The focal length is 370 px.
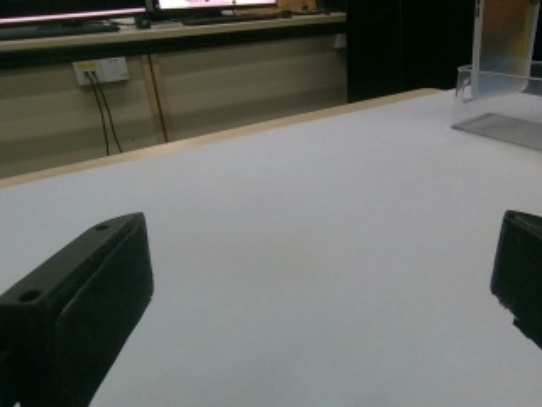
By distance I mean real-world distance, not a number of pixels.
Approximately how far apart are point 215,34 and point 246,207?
108.8cm

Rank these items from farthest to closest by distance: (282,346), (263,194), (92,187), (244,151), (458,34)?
(458,34) > (244,151) > (92,187) > (263,194) > (282,346)

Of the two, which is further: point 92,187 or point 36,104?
point 36,104

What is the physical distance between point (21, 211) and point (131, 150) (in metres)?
1.223

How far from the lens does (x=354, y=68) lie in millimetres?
1439

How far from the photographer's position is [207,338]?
0.198m

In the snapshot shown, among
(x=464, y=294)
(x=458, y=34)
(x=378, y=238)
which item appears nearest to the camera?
(x=464, y=294)

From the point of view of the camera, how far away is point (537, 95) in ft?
1.188

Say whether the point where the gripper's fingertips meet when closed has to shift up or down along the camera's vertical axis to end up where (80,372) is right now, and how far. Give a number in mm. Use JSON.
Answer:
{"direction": "down", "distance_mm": 22}

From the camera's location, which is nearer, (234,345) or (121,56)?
(234,345)

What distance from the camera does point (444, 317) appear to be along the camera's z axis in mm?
198

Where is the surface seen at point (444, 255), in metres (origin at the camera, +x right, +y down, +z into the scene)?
(0.118, 0.035, 0.244)

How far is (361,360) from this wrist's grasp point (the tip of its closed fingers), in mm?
101

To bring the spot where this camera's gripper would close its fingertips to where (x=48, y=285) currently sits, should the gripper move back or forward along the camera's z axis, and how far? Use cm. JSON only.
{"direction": "back", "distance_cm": 5.0}

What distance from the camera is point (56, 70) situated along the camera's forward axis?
49.48 inches

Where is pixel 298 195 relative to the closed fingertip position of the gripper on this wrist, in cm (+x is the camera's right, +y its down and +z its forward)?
(1.1, -1.4, 21.6)

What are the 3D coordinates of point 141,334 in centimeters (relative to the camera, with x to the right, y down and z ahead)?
(-7.1, 7.2, 20.4)

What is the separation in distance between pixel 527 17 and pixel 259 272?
443 mm

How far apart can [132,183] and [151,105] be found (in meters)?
1.207

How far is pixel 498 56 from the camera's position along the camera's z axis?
42.1cm

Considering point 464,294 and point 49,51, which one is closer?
point 464,294

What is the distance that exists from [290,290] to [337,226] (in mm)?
79

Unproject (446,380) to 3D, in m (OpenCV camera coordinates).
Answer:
(0.081, 0.082, 0.166)

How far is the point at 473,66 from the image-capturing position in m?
0.416

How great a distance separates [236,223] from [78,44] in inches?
47.18

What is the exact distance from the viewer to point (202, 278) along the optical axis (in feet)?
0.792

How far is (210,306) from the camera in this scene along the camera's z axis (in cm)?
21.9
